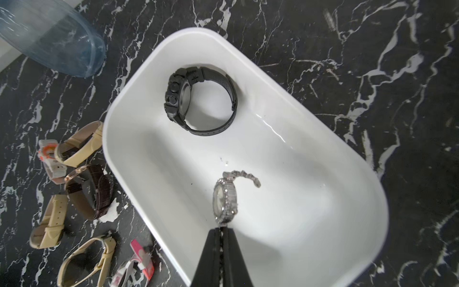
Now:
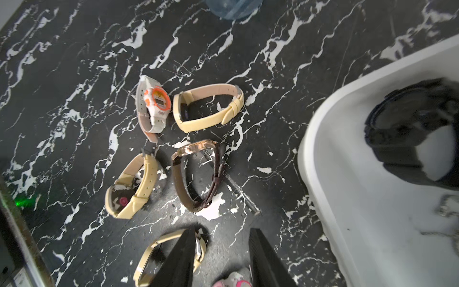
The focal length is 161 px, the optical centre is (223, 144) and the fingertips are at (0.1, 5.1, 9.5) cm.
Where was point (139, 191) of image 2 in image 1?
[50, 222]
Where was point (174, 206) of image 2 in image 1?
[89, 223]
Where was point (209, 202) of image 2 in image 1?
[101, 209]
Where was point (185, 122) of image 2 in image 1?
[66, 160]
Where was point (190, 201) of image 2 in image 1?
[93, 214]
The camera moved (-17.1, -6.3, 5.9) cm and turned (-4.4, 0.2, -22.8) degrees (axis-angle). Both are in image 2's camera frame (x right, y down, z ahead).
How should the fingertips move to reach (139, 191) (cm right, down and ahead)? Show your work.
Same point in image 1: (50, 222)
Lens distortion: small
Without the rotation = (50, 222) rotated by (4.4, -0.2, 22.8) degrees = (38, 137)
Parallax in x = 38 - 139 = -101 px
Pixels from centre = 38 - 223 = -185 px
Depth = (focal length * move right - pixels from centre * move ahead) / parallax = (161 * (-17.1) - (-185) * 5.9) / (-101) = (-2753.1 - (-1091.5)) / (-101) = -1661.6 / (-101) = 16.5 cm
Right of the camera ~ -8.7 cm
Down from the camera ~ 4.5 cm
Offset = (right, down, depth) - fingertips = (-8.7, 4.5, 16.5) - (0.1, 5.1, 9.5) = (-8.8, -0.6, 7.0) cm
Between the fingers? no
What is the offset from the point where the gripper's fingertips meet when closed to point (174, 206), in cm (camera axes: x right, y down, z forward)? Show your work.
Same point in image 1: (89, 223)
Lens distortion: small
Without the rotation = (89, 223) rotated by (4.4, -0.2, 22.8) degrees = (73, 152)
Parallax in x = 73 - 174 = -101 px
Pixels from centre = 73 - 223 = -150 px
Depth = (focal length * move right - pixels from centre * move ahead) / parallax = (161 * (-17.1) - (-150) * 5.9) / (-101) = (-2753.1 - (-885)) / (-101) = -1868.1 / (-101) = 18.5 cm
Right of the camera ~ -5.6 cm
Down from the camera ~ 6.6 cm
Offset = (right, down, depth) - fingertips = (-5.6, 6.6, 18.5) - (0.1, 5.1, 9.5) = (-5.7, 1.5, 9.0) cm
Between the fingers? no
